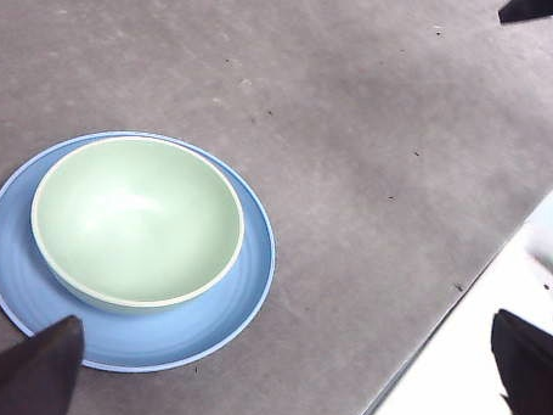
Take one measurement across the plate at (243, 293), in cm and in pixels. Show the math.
Actual span ≈ 20.5 cm
Edges: (4, 185), (254, 315)
Span in pixels = √((254 - 4)² + (315 - 185)²) = 282 px
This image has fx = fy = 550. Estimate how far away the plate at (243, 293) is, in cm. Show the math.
Depth = focal length · actual span / span in pixels = 550 · 20.5 / 282 = 40.0 cm
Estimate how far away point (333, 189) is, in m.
0.523
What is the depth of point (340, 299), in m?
0.451
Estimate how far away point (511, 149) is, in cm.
66.0
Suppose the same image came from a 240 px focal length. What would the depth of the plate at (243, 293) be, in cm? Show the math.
Depth = focal length · actual span / span in pixels = 240 · 20.5 / 282 = 17.4 cm
